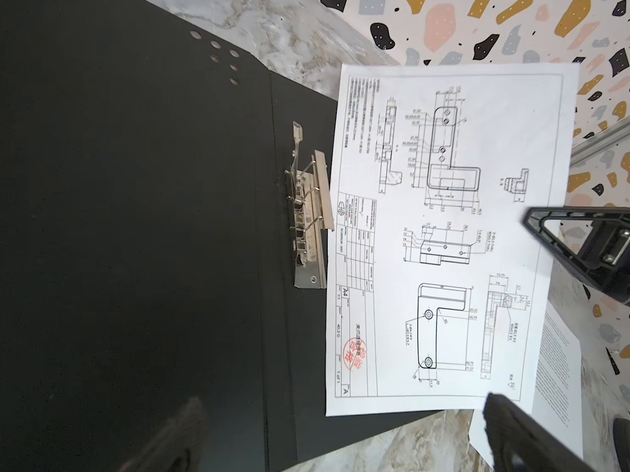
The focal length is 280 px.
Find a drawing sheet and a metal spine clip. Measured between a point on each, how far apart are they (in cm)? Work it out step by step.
Drawing sheet: at (453, 139), depth ~ 26.0 cm
Metal spine clip: at (307, 193), depth ~ 24.2 cm
Offset across the image ~ 14.1 cm
Depth offset = 26.0 - 24.2 = 1.8 cm
Distance = sqrt(offset across the image**2 + depth offset**2) = sqrt(14.1**2 + 1.8**2) = 14.2 cm
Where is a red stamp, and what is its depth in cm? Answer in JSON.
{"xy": [355, 345], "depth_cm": 22.2}
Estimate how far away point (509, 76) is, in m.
0.252
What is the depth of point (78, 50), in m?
0.174
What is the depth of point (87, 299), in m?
0.138
